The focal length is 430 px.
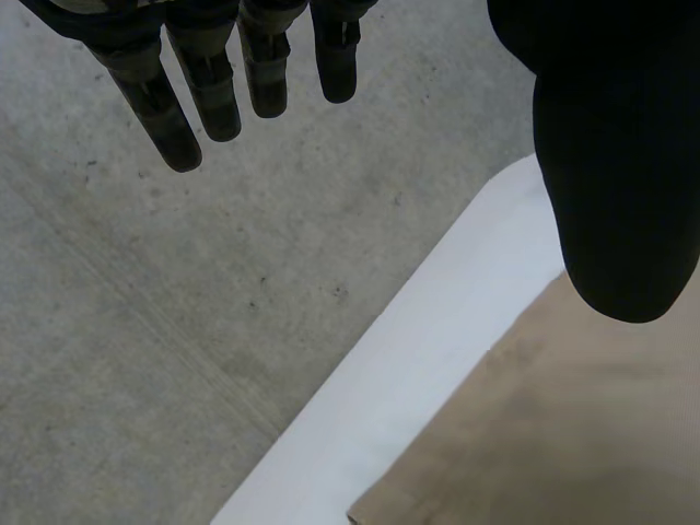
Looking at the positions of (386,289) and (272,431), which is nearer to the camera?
(272,431)

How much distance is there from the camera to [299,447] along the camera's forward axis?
50.2 cm

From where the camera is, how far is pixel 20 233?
1.616 ft

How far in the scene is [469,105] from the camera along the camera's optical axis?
2.962ft

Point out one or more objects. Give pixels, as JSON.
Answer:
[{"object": "tan cloth", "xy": [569, 439]}]

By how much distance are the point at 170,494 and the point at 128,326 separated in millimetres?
207

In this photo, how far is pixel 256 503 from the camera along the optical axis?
1.530 feet

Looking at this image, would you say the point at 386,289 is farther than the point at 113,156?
Yes

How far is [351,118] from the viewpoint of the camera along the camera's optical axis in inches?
29.57

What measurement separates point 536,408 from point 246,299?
420 mm

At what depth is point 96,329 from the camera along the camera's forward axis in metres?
0.51

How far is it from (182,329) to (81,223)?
17.8cm

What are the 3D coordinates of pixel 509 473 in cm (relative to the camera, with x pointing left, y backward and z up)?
(-9.3, -25.0, -12.1)

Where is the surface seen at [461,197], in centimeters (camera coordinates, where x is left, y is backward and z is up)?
(-21.3, -83.1, 13.3)

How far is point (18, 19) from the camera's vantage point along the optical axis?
54.1cm

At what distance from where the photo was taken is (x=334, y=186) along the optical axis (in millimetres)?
704

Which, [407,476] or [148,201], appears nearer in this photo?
[407,476]

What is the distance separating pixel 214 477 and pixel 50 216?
37.6 centimetres
